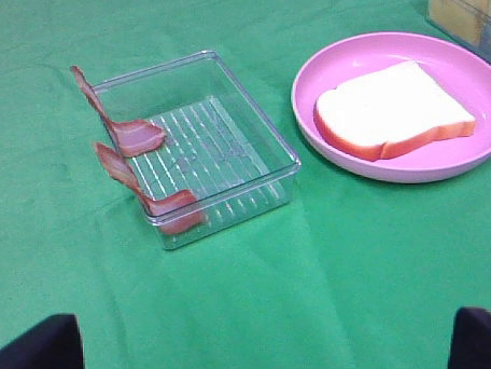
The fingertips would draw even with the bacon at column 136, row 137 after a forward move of 418 millimeters.
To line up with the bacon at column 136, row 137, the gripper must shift left.
